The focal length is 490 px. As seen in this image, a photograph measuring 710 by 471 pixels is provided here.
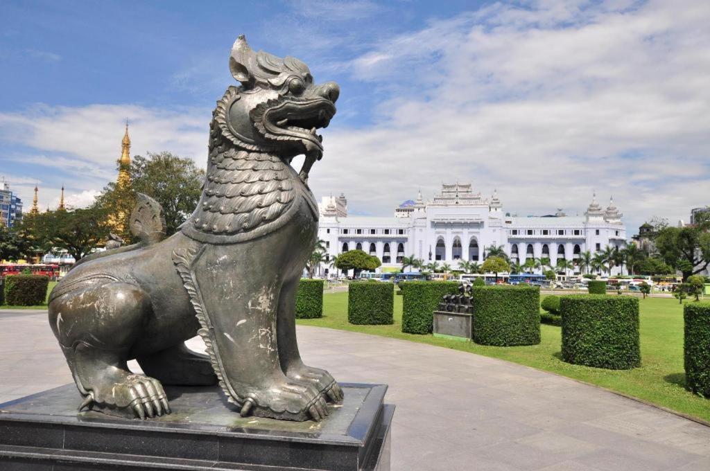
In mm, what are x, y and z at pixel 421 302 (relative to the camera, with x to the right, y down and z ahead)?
(1643, 1643, 11984)

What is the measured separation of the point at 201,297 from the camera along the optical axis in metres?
2.57

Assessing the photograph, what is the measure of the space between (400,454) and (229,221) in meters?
2.61

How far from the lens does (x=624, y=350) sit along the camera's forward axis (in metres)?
7.85

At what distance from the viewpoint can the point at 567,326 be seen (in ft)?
27.4

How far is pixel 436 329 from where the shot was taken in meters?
11.6

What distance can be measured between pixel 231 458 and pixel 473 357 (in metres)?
7.14

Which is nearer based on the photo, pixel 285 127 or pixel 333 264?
pixel 285 127

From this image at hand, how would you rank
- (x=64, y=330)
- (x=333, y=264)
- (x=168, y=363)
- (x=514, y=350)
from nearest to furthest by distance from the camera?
(x=64, y=330) → (x=168, y=363) → (x=514, y=350) → (x=333, y=264)

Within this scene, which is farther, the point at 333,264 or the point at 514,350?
the point at 333,264

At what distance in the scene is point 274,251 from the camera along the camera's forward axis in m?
2.54

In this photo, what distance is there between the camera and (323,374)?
293cm

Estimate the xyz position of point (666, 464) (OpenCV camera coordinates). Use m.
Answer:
(2.53, 1.86, 3.96)

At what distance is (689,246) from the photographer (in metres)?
47.7

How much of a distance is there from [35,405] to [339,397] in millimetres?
1686

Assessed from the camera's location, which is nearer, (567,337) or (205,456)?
(205,456)

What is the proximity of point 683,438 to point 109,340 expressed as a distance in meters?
5.06

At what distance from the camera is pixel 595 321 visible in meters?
8.00

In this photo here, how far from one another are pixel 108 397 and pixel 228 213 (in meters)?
1.14

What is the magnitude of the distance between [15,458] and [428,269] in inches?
2725

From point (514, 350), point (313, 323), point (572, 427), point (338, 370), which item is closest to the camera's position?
point (572, 427)

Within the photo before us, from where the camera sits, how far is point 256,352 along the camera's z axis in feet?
8.13

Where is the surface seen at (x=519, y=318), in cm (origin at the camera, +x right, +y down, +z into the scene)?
(344, 173, 1020)
